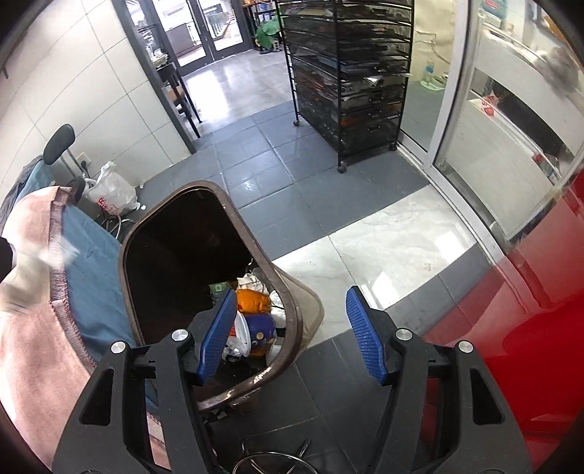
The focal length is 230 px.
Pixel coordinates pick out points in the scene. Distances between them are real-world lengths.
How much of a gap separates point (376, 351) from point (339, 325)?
675 millimetres

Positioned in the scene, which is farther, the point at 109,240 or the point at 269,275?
the point at 109,240

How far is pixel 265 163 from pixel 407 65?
0.82 m

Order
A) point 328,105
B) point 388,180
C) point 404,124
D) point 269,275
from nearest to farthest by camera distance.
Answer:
point 269,275 → point 328,105 → point 388,180 → point 404,124

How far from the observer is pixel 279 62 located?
227.7cm

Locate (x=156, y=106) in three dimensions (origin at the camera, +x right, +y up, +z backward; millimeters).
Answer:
(-737, 702, -891)

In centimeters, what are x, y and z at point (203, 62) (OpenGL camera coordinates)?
(-160.0, 312.5, -287.5)

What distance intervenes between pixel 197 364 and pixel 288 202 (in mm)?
904

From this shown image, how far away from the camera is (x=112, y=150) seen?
931 mm

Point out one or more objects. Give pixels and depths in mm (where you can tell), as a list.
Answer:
- bin [292, 303]: 215 mm
- white plastic bag [111, 195]: 951 mm
- red cabinet [529, 328]

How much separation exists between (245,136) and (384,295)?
115.0cm

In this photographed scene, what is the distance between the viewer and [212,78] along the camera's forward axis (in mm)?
2394

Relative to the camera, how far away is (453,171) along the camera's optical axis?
2.594ft

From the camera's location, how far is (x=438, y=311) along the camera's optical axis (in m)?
0.64

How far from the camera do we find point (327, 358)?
63.8 cm

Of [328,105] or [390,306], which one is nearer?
[390,306]

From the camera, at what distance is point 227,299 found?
0.333 feet

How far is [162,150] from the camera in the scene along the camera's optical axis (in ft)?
3.71
